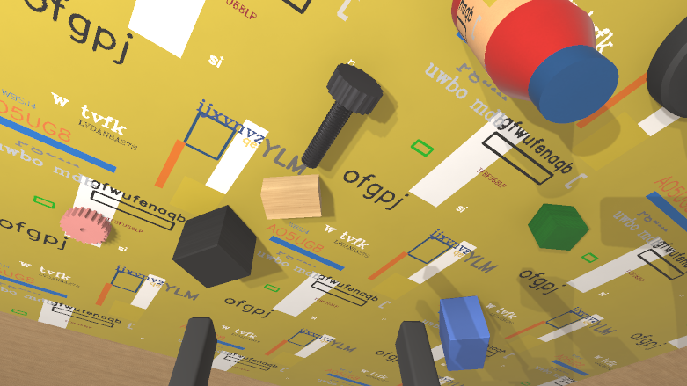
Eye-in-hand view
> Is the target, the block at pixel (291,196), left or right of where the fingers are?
left
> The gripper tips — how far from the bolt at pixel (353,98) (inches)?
6.9 in
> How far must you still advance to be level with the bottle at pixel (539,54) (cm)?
9.9 cm
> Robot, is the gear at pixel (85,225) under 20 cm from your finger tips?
no
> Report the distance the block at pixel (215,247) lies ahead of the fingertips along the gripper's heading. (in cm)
17.4 cm
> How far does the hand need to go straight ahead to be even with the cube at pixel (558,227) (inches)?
7.5 in
